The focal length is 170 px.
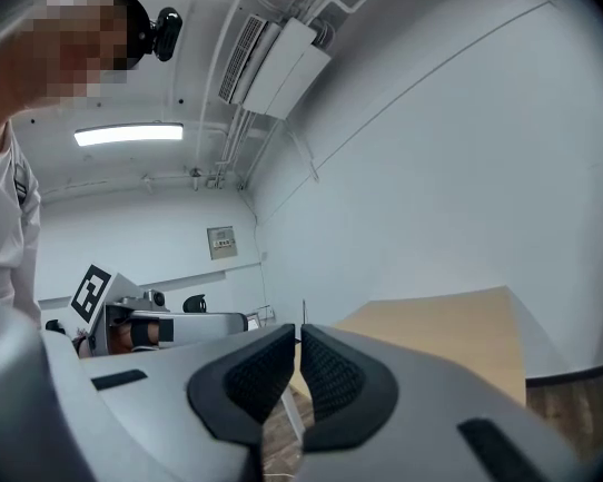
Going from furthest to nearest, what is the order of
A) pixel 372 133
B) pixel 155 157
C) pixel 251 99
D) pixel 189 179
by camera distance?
pixel 189 179, pixel 155 157, pixel 251 99, pixel 372 133

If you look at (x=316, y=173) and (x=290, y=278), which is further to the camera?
(x=290, y=278)

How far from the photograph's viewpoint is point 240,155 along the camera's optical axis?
2474 millimetres

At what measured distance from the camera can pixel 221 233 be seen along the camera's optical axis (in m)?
2.653

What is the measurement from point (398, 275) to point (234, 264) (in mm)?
2378

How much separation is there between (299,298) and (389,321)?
1.477 m

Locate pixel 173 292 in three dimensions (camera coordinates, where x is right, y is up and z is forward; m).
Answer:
(-1.922, -0.767, 2.066)

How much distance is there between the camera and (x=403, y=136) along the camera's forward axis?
0.940 meters

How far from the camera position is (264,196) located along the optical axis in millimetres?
2602

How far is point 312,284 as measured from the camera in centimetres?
194.2

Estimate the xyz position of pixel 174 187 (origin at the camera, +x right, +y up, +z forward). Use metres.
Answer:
(-2.148, 0.921, 2.349)

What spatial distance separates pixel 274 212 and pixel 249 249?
0.878m

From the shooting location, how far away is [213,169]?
7.975ft

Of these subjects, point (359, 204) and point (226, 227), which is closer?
point (359, 204)

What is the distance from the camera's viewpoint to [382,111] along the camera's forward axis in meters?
1.006

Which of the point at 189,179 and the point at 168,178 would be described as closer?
the point at 168,178

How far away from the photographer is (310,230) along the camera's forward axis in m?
1.829

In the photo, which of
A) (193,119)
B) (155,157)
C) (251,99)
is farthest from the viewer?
(155,157)

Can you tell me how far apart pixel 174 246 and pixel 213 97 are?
2.139 m

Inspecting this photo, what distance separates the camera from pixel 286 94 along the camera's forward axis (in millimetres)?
1333

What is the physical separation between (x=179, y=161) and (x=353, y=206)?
2.597 meters

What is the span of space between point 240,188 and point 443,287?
321.7 cm

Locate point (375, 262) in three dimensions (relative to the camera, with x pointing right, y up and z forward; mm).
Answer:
(586, -165, 1268)
